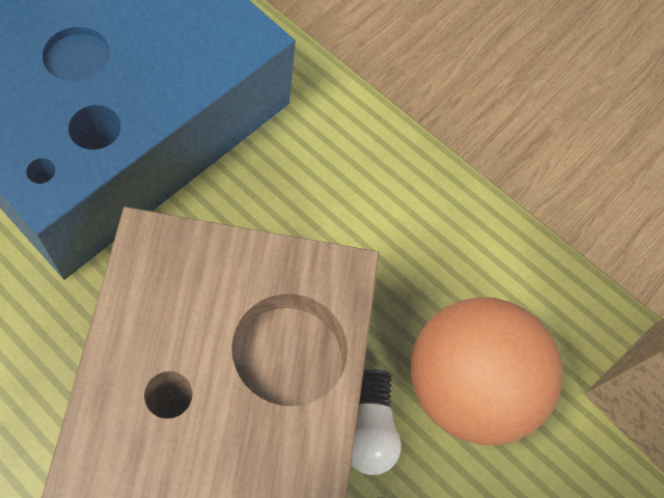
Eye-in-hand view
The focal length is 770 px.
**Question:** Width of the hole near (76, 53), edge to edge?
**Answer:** around 28 mm

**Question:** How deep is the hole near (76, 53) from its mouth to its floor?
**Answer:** around 5 mm

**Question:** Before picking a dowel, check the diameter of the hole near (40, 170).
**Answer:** around 11 mm

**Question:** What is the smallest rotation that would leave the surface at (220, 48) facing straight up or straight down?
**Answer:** around 0°

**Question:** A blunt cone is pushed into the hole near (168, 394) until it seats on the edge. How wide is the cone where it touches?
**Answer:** around 15 mm

